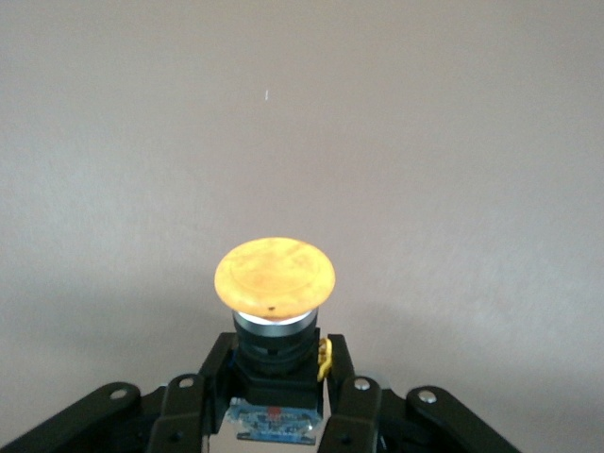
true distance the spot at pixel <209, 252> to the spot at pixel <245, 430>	5.3 in
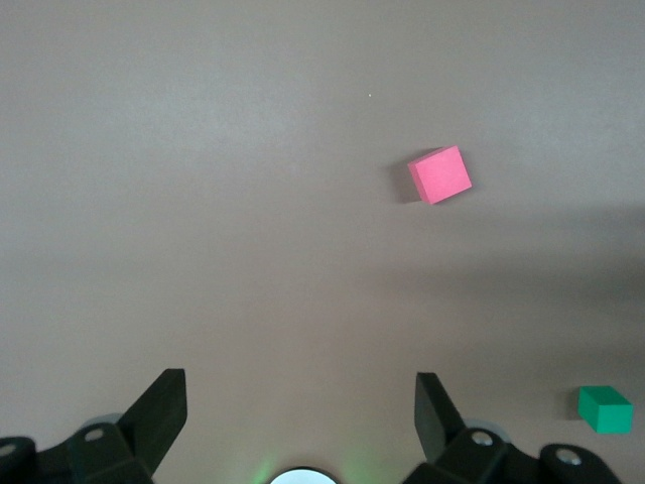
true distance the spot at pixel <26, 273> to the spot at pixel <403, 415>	26.6 in
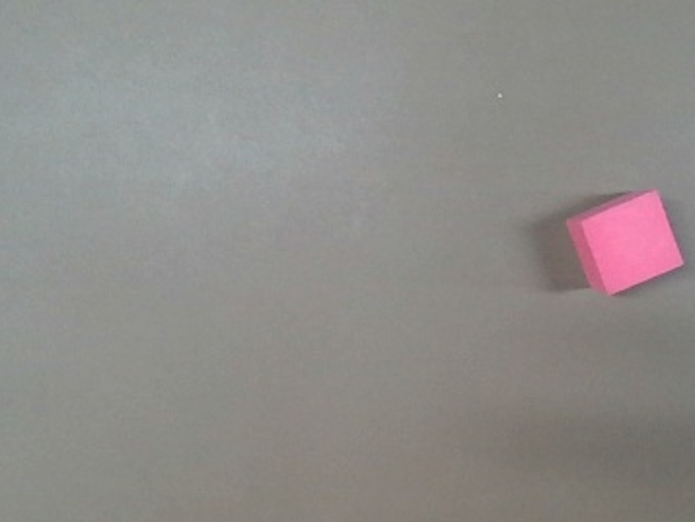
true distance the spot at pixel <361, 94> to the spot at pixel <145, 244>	8.5 in
